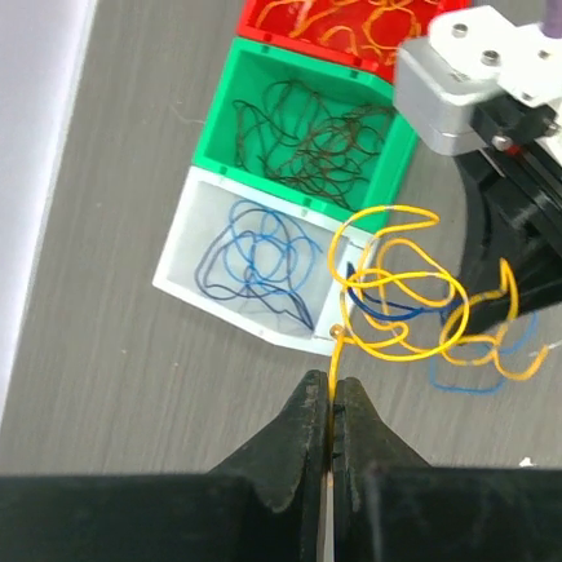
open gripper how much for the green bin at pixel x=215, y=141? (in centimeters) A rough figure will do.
My estimate is 12 centimeters.

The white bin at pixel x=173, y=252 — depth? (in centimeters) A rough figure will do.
53 centimeters, roughly.

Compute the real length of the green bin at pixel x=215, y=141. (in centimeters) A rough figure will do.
My estimate is 19 centimeters.

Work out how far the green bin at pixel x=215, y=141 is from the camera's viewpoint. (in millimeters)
Its depth is about 518 millimeters.

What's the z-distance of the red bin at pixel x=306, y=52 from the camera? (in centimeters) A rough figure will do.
I'd estimate 48 centimeters.

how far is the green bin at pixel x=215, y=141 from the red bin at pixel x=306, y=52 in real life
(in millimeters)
Around 116 millimeters.

